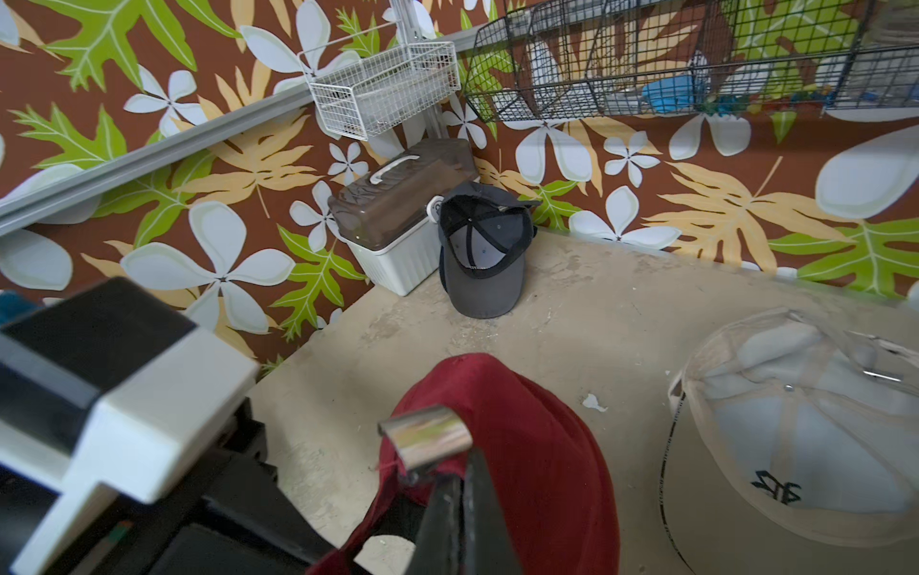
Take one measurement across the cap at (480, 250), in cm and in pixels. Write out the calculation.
Real size ≈ 24.7 cm
Edges: (465, 315), (495, 187)
Apparent size = √((495 - 465)² + (315 - 187)²) = 131 px
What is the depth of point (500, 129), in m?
0.747
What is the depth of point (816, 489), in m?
0.291
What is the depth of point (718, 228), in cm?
55.7
